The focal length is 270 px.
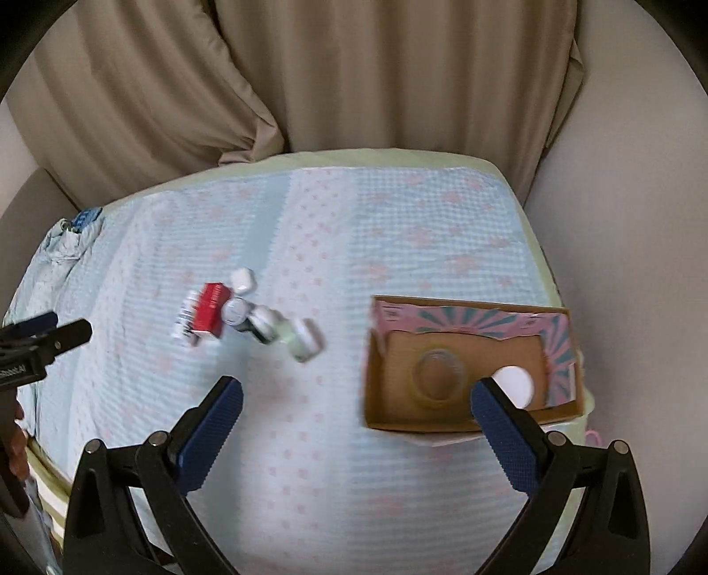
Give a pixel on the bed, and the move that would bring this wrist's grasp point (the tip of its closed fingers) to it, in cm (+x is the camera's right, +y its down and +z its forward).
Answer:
(398, 230), offset (9.0, -18.3, 40.0)

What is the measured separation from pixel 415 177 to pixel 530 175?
0.407 metres

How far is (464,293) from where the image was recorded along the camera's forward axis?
1.491ft

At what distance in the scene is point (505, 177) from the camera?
0.730 meters

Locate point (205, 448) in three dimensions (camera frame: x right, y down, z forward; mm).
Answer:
(-49, 48, 71)

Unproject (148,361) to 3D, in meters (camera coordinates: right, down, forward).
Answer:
(-0.427, 0.121, 0.436)

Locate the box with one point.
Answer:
(460, 425)

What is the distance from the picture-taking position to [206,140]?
0.671 meters

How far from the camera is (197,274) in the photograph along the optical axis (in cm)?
52.5

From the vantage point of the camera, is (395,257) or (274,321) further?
(395,257)

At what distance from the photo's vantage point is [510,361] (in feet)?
1.261

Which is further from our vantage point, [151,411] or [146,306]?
[146,306]

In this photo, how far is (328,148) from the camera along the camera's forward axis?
0.755 meters

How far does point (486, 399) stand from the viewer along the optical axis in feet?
0.302

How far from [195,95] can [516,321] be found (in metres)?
0.956

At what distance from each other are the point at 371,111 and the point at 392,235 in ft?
1.368

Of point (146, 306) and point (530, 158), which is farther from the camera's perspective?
point (530, 158)

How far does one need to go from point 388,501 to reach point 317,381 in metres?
0.217

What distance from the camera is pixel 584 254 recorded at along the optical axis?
492 mm
